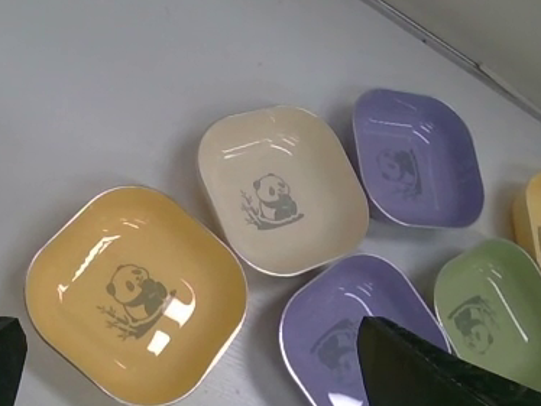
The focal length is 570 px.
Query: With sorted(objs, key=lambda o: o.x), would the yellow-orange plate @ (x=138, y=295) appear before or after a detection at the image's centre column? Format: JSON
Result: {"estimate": "before"}
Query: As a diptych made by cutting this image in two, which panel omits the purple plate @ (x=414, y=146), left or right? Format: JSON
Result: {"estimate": "left"}
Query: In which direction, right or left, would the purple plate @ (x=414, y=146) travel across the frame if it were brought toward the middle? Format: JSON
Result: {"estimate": "left"}
